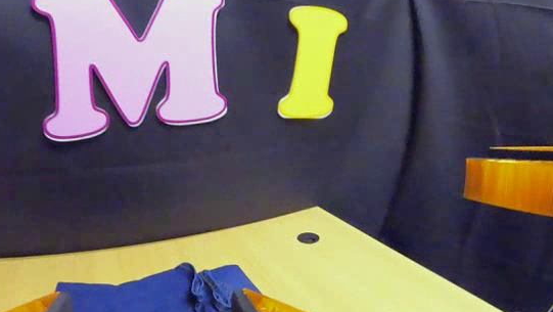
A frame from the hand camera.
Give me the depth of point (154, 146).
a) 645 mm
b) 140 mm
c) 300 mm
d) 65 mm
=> a
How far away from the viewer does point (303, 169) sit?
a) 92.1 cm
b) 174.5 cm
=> a
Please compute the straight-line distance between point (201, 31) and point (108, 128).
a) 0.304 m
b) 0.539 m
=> a
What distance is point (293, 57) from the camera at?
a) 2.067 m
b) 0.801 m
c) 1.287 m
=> b
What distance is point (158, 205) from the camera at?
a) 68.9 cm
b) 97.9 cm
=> a
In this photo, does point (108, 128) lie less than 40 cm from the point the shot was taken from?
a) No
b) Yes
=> a
